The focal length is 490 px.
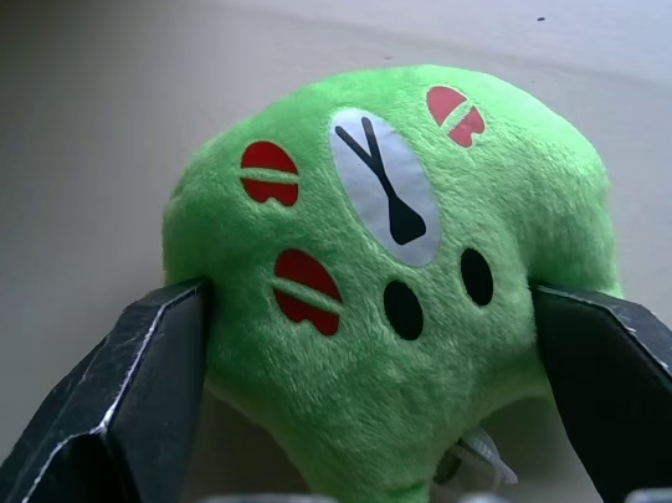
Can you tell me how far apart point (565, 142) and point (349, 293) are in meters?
0.055

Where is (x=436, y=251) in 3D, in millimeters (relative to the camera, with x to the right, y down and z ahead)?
(18, 0, 88)

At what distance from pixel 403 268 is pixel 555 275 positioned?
0.033m

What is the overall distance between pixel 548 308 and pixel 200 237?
6.7 cm

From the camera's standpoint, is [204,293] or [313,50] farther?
[313,50]

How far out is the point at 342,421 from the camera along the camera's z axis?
0.083 metres

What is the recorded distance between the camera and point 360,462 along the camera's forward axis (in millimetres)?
83

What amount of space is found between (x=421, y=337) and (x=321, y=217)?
0.028m

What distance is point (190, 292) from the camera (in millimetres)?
89

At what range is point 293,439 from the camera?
0.086 m

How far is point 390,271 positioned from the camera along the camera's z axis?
3.42 inches

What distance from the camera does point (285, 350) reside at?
8.7cm

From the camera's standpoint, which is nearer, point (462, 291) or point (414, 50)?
point (462, 291)

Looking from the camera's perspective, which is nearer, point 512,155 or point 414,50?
point 512,155

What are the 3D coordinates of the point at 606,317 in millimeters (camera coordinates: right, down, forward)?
(42, 10, 76)

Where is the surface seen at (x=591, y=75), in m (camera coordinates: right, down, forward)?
(0.080, -0.055, 0.151)

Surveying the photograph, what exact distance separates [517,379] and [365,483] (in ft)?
0.113

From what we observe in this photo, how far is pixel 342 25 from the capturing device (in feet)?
0.501

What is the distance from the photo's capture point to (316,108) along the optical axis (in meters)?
0.097

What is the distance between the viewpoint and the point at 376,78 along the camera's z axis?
103mm
